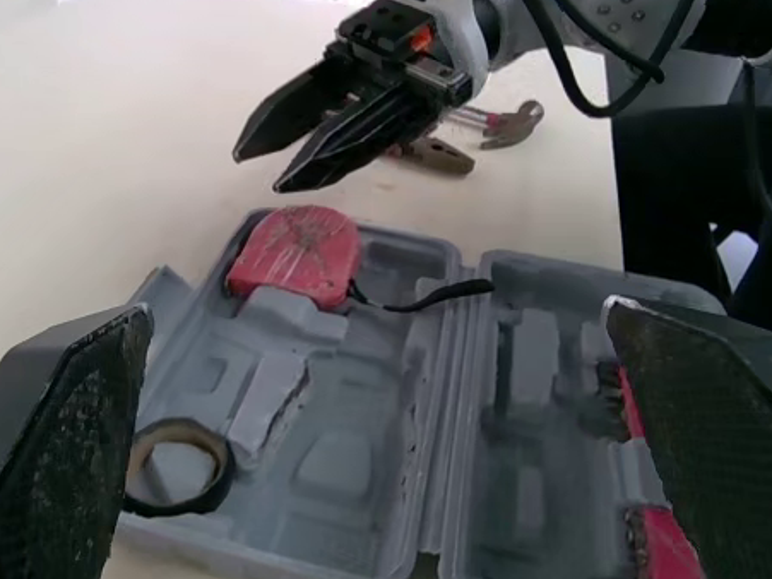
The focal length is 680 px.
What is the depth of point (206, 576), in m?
0.220
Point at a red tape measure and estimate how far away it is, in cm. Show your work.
Position in the image: (295, 249)
Opposite edges: (244, 247), (358, 262)
Size in the image = sqrt((358 - 244)^2 + (262 - 247)^2) = 115 px
Actual size: about 5.7 cm
Distance from the camera = focal length * actual size / size in the image = 680 * 5.7 / 115 = 33.7 cm
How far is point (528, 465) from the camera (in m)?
0.250
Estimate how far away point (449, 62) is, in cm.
30.7
